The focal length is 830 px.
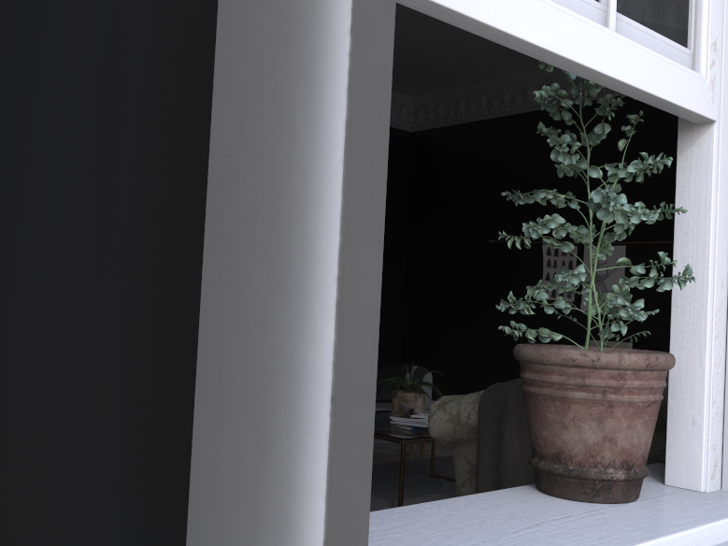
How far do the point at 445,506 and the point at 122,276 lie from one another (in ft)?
3.32

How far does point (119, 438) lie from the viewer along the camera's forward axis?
1002 mm

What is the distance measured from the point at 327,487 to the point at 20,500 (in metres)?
0.35

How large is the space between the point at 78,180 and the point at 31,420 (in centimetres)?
28

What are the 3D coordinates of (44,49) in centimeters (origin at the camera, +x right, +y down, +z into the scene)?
(-36, -25, 94)

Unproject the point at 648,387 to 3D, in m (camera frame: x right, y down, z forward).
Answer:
(0.63, 0.25, 1.84)

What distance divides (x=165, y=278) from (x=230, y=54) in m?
0.30

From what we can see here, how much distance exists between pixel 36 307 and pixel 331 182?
1.19 ft

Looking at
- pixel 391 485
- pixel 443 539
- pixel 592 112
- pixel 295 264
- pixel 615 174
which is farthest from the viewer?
pixel 592 112

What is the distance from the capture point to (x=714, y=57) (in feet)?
6.77

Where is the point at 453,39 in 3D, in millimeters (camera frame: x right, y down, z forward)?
(844, -2193, 7810)

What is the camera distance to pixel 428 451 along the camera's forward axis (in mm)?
7981

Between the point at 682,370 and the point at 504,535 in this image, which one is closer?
the point at 504,535

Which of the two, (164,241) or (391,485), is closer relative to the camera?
(164,241)

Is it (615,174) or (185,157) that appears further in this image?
(615,174)

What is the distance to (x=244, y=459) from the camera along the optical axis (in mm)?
980

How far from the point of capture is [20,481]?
92 centimetres

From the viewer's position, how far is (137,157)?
3.34ft

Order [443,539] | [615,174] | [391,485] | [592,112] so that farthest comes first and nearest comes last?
1. [592,112]
2. [391,485]
3. [615,174]
4. [443,539]

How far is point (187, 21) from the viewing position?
1.06 metres

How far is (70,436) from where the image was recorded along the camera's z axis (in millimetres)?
962

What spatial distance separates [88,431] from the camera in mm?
977

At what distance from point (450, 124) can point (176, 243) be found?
28.9 ft
